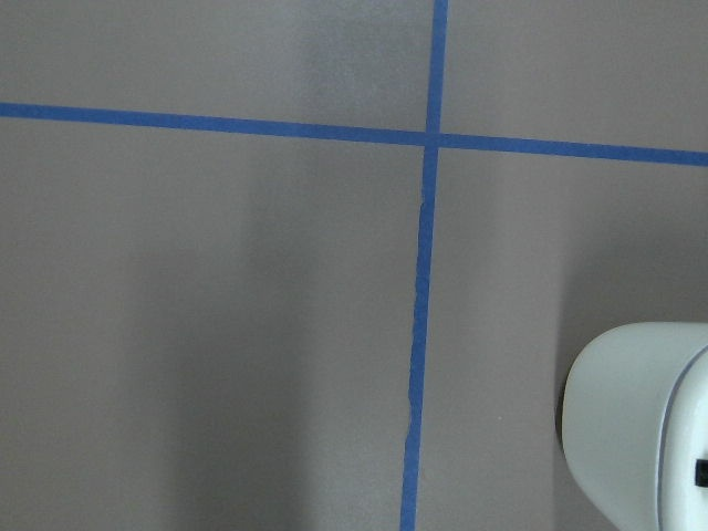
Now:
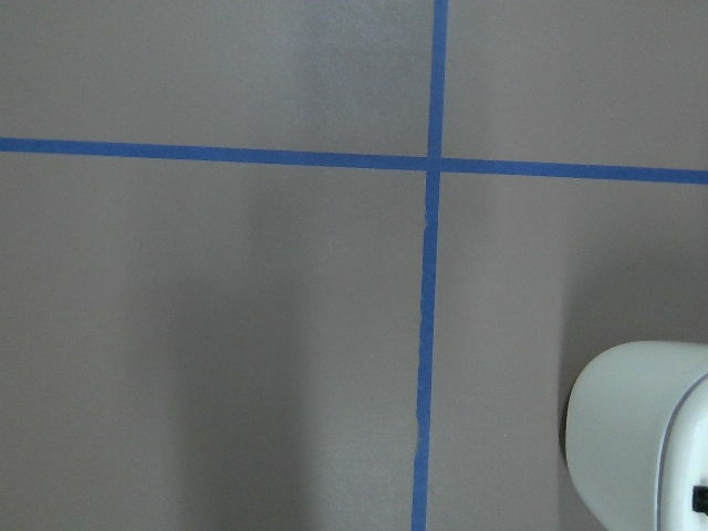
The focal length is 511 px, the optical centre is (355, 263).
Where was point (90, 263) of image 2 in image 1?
[76, 232]
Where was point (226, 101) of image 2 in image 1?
[221, 70]
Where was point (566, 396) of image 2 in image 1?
[563, 379]
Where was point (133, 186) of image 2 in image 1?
[123, 154]
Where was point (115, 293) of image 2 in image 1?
[101, 263]
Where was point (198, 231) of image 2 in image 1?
[188, 202]
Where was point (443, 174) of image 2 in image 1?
[441, 149]
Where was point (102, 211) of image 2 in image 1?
[90, 179]
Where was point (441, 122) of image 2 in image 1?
[440, 96]
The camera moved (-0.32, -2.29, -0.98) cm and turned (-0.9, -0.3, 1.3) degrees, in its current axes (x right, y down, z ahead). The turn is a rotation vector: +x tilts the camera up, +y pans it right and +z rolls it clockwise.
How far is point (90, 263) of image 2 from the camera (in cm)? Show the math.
Same point in image 1: (76, 232)
Lens distortion: small
With the camera's turn undone = (76, 232) rotated by (0.9, 0.3, -1.3) degrees = (78, 230)
Parallax in y = 230 - 263 = -33 px
Pixels from centre = 230 - 263 = -33 px
Depth = (focal length · move down - pixels from centre · move ahead) / parallax = (511 · (-2.29) - (-33) · (-0.98)) / (-33) = (-1170.19 - 32.34) / (-33) = -1202.53 / (-33) = 36.4 cm
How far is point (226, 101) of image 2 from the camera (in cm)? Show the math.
Same point in image 1: (221, 70)
Lens distortion: small
With the camera's turn undone = (221, 70) rotated by (0.9, 0.3, -1.3) degrees = (219, 64)
Parallax in y = 64 - 101 = -37 px
Pixels from centre = 64 - 263 = -199 px
Depth = (focal length · move down - pixels from centre · move ahead) / parallax = (511 · (-2.29) - (-199) · (-0.98)) / (-37) = (-1170.19 - 195.02) / (-37) = -1365.21 / (-37) = 36.9 cm
